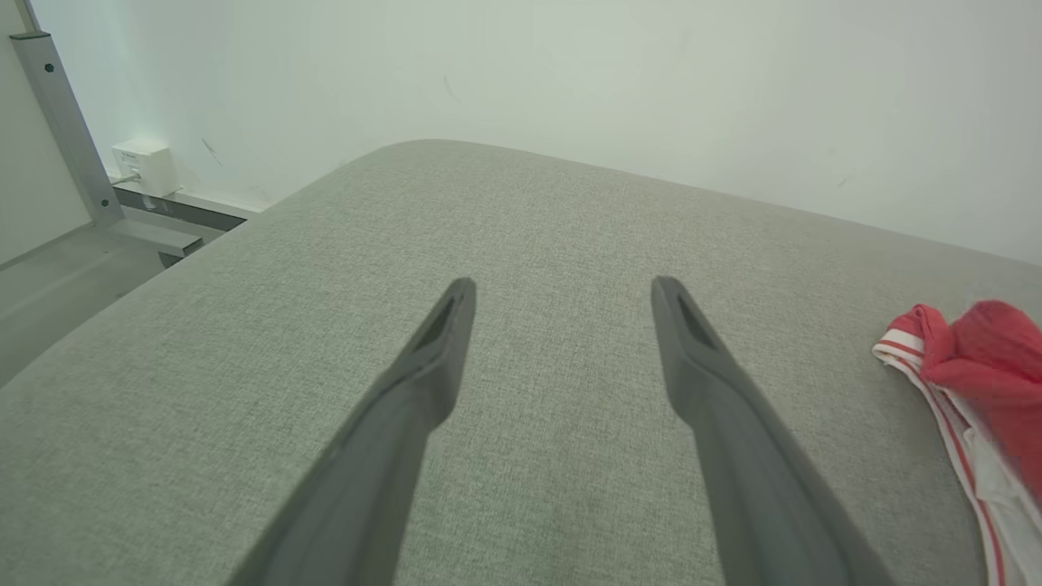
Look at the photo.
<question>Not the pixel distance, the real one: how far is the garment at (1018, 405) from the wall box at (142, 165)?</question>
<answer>approx 117.0cm</answer>
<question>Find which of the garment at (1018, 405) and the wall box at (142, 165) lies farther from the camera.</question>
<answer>The wall box is further away.</answer>
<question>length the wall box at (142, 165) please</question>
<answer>11.0cm, roughly.</answer>
